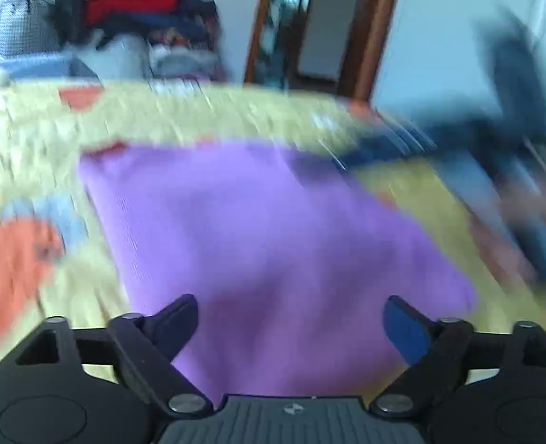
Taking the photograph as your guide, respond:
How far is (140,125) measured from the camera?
0.44m

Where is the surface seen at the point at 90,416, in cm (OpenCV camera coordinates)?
(-3.4, 3.5, 5.1)

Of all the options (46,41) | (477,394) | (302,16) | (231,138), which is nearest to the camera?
(477,394)

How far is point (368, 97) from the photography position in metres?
1.44

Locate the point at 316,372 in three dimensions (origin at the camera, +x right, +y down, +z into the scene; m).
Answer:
(0.022, 0.077, 0.169)

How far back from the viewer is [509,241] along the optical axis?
19.1cm

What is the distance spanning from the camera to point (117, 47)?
156.3 cm

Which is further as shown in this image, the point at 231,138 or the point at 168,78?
the point at 168,78

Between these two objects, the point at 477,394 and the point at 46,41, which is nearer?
the point at 477,394

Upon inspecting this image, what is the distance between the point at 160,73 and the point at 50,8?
2.472 feet

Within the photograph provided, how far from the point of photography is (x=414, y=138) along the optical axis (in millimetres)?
189

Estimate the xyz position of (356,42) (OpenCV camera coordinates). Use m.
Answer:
(0.588, -1.299, 2.267)

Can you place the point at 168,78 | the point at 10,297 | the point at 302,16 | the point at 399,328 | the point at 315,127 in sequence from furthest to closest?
the point at 302,16
the point at 168,78
the point at 315,127
the point at 10,297
the point at 399,328

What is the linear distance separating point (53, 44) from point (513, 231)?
2006 millimetres

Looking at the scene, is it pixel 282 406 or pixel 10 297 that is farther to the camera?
pixel 10 297

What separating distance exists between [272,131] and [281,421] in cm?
46.0

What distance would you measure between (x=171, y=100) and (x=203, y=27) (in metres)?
1.60

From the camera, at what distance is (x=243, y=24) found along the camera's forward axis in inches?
82.46

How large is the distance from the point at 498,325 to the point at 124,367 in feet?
0.83

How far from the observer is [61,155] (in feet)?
1.09

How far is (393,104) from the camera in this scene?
4.242 feet

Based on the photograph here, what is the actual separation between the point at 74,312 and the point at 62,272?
37 mm

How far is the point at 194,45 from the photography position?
1.79 m
